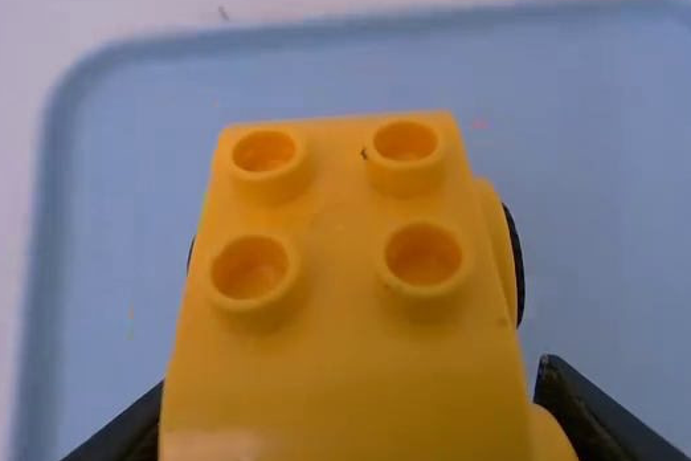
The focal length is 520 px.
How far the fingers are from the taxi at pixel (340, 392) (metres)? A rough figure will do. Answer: approximately 0.05 metres
